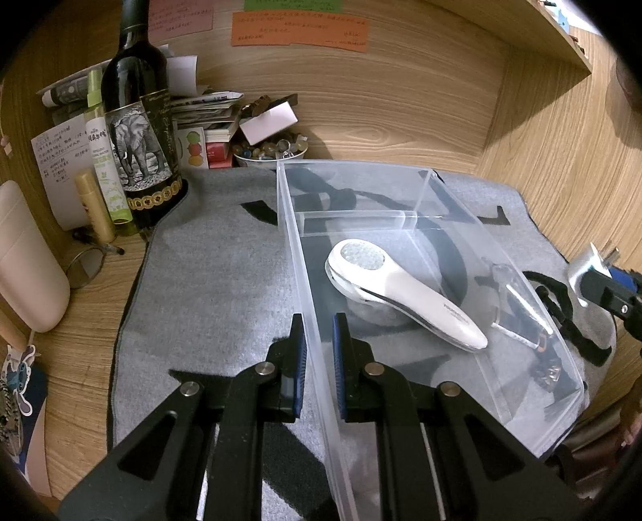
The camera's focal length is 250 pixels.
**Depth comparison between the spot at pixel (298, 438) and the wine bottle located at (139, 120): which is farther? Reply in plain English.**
When the spot at pixel (298, 438) and the wine bottle located at (139, 120) are compared by camera distance, the farther is the wine bottle located at (139, 120).

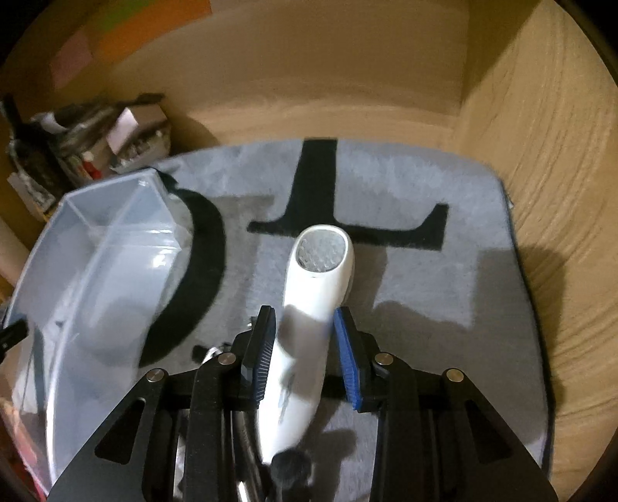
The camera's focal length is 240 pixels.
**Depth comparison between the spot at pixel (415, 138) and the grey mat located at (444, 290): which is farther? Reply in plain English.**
When the spot at pixel (415, 138) and the grey mat located at (444, 290) are compared by camera distance, the farther is the spot at pixel (415, 138).

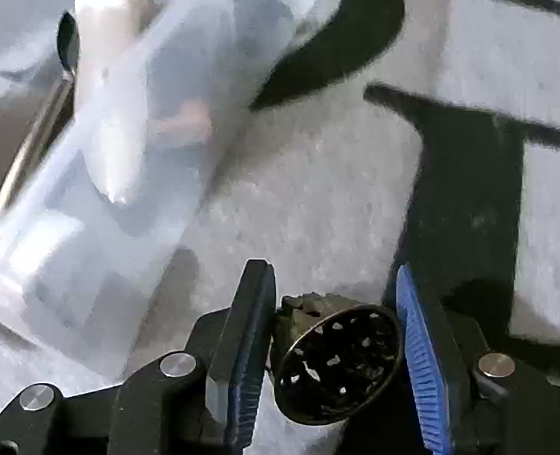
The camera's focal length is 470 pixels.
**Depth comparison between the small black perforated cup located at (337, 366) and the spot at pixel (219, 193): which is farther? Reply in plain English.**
When the small black perforated cup located at (337, 366) and the spot at pixel (219, 193) are compared by camera distance, the farther is the spot at pixel (219, 193).

